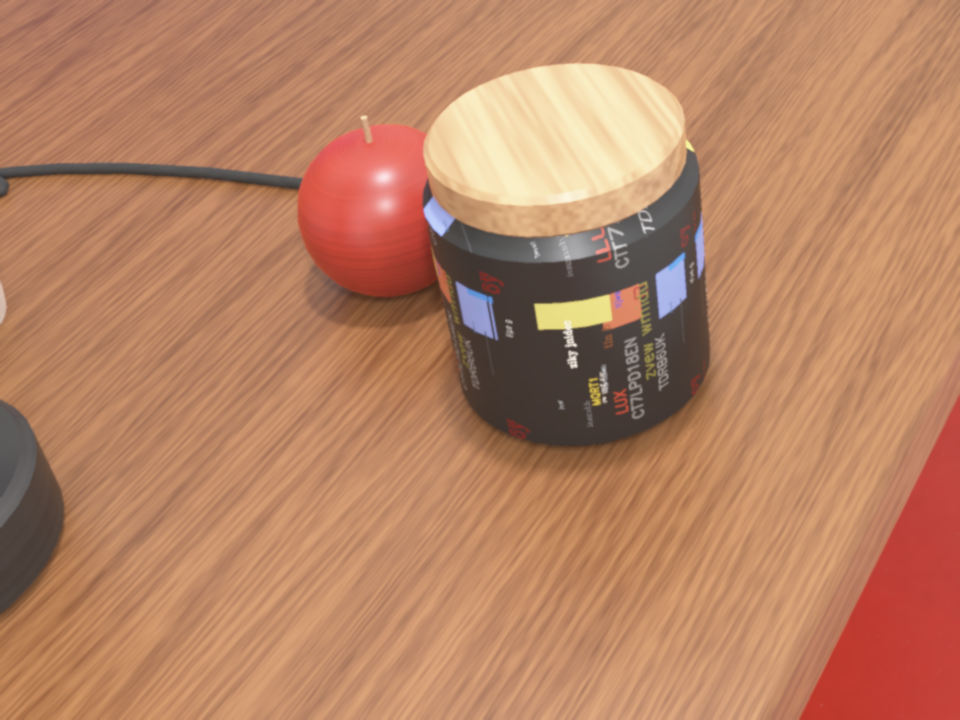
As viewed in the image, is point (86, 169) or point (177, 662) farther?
point (86, 169)

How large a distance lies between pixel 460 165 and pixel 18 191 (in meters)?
0.32

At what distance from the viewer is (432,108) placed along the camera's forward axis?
0.66m

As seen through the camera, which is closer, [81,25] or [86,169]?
[86,169]

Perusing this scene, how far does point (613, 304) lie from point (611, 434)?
2.09 inches

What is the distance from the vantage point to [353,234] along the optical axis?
1.686ft

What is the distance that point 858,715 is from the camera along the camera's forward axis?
1.12 metres

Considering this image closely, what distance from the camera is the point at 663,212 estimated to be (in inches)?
16.66

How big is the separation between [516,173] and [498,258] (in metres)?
0.03

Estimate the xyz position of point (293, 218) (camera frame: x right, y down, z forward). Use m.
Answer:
(-0.081, -0.061, 0.608)

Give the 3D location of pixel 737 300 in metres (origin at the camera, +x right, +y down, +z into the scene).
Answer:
(0.095, -0.022, 0.519)

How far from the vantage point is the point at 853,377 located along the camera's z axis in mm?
478

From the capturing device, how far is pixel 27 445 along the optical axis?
464mm

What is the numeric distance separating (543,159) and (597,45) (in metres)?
0.28

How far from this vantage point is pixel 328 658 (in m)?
0.42

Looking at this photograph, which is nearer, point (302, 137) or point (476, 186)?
point (476, 186)

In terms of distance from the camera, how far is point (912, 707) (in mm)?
1115

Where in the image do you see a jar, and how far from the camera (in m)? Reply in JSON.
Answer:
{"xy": [570, 252], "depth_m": 0.416}
